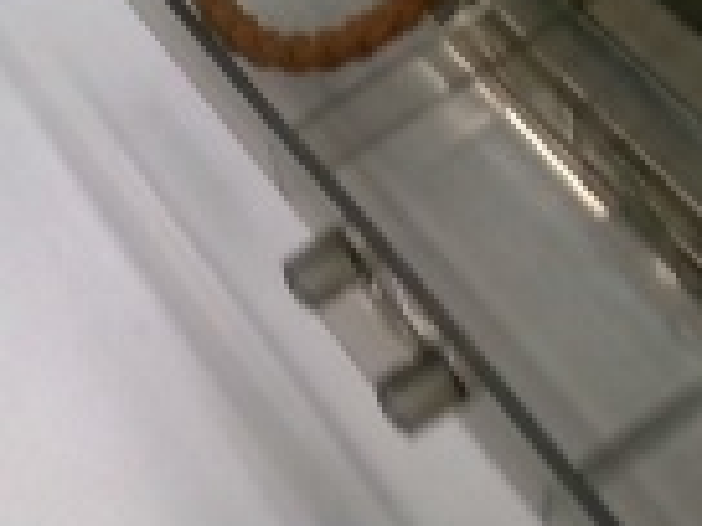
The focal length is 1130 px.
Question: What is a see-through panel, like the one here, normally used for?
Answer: Enclosing things while keeping them visible

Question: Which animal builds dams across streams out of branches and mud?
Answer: The beaver

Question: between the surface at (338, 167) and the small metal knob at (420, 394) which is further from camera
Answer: The surface at (338, 167).

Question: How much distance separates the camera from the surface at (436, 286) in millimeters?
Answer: Approximately 231 millimeters.

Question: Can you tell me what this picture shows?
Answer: A blurry close-up of a clear panel's edge with two short metal cylinders fixed to it, a curved brown braided item at the top and a pale surface on the left.

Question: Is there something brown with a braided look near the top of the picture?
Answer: Yes, there is.

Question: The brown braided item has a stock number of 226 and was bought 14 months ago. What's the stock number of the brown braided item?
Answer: Its stock number is 226.

